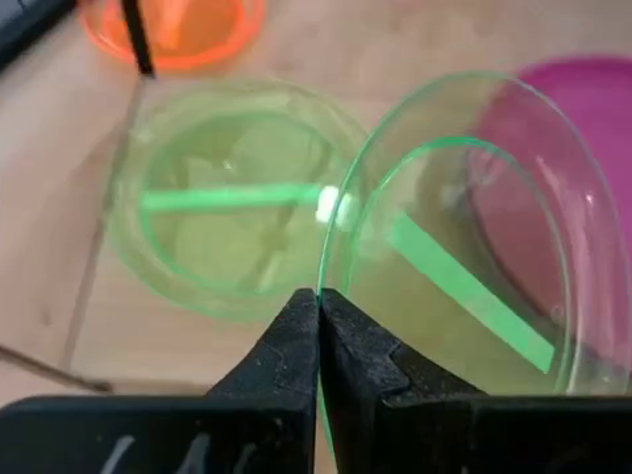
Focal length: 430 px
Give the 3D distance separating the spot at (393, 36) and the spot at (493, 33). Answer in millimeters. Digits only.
98
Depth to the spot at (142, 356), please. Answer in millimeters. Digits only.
235
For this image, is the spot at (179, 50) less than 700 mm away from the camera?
Yes
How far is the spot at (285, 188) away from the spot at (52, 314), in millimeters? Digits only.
163
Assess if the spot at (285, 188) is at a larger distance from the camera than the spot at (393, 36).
No
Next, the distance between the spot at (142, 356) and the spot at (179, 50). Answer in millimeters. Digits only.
264
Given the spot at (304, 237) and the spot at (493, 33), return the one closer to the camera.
spot at (304, 237)
